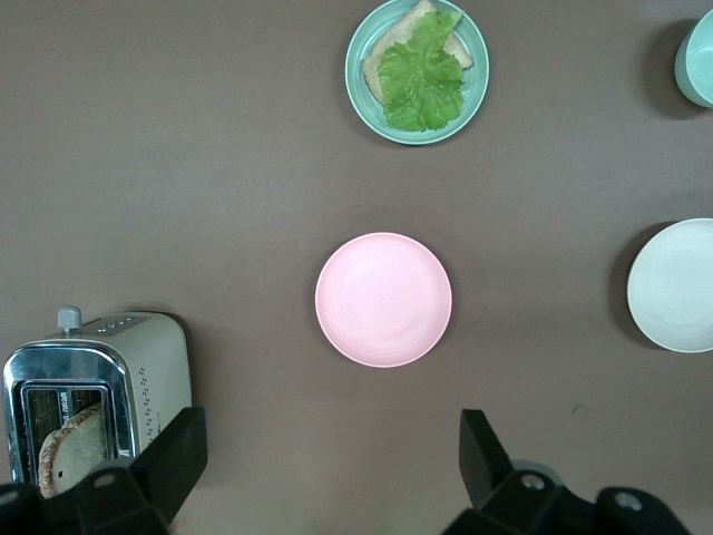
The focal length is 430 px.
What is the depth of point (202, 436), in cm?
14.7
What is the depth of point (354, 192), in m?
0.64
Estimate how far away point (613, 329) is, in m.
0.65
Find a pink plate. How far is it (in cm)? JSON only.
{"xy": [383, 299], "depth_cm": 64.7}
